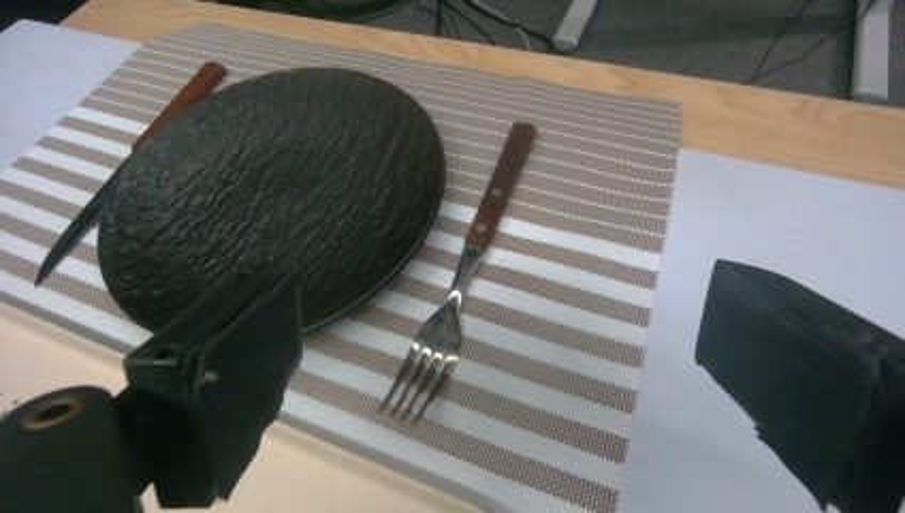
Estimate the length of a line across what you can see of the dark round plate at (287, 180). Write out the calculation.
True span ~ 20.4 cm
Edges: (111, 201), (440, 196)
Apparent span = sqrt((440 - 111)**2 + (201 - 196)**2) = 329 px
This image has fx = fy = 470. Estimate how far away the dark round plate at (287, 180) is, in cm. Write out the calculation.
Distance = focal length * true span / apparent span = 470 * 20.4 / 329 = 29.1 cm
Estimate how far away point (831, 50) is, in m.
1.232
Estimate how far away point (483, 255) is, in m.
0.265
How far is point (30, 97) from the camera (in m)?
0.384
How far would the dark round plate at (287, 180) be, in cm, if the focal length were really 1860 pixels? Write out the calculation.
Distance = focal length * true span / apparent span = 1860 * 20.4 / 329 = 115.3 cm
